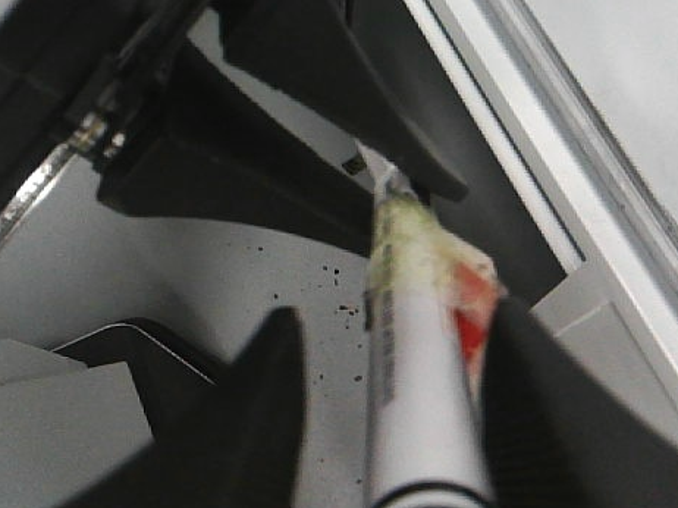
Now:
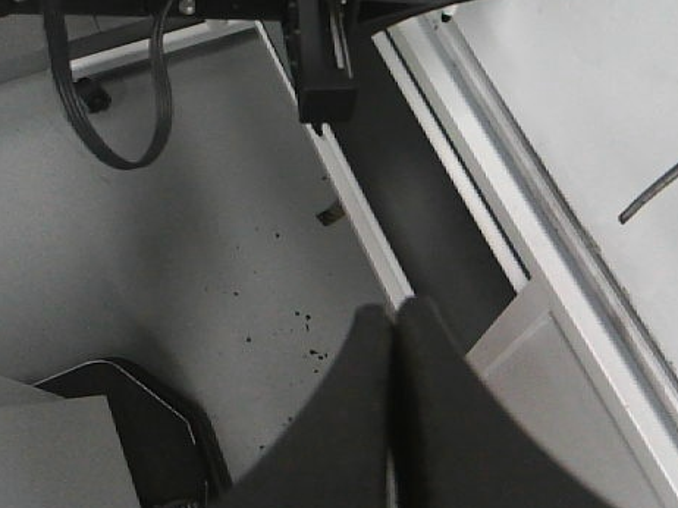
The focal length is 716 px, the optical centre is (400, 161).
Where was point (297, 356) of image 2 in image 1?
[327, 312]
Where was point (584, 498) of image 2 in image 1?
on the gripper
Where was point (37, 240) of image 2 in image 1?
[54, 197]
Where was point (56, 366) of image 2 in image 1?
[80, 329]
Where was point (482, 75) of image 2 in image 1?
[520, 6]
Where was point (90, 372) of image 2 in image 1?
[111, 335]
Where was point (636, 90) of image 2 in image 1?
out of view
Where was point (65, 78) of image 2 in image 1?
moved
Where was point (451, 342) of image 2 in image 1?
on the gripper
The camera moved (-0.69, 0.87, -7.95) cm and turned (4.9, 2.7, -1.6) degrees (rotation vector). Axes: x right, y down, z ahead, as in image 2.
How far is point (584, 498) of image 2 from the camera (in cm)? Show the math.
Same point in image 1: it moves with the camera, so can't triangulate
Depth ≈ 6.4 cm
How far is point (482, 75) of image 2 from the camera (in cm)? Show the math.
Same point in image 1: (520, 6)
Lens distortion: small
Without the rotation = (520, 6) rotated by (-4.9, -2.7, 1.6) degrees = (487, 73)
Disparity in x = 487 - 482 = 5 px, too small to triangulate
Depth ≈ 37.3 cm
